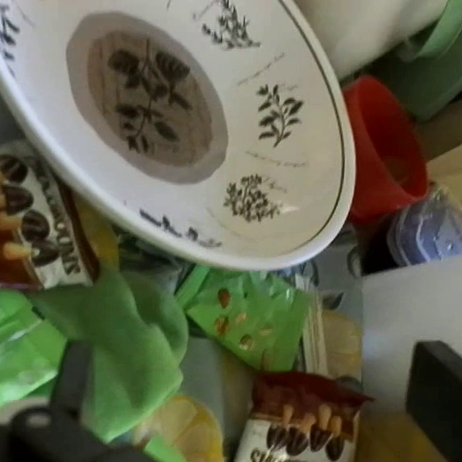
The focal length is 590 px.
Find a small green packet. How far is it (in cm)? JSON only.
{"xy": [247, 307], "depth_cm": 41.4}
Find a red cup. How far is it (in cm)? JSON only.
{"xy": [390, 186], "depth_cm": 50.6}
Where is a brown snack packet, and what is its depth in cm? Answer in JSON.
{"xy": [293, 454], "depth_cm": 39.3}
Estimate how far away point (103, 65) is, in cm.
43.6
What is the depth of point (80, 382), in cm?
13.1
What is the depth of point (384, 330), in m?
0.473
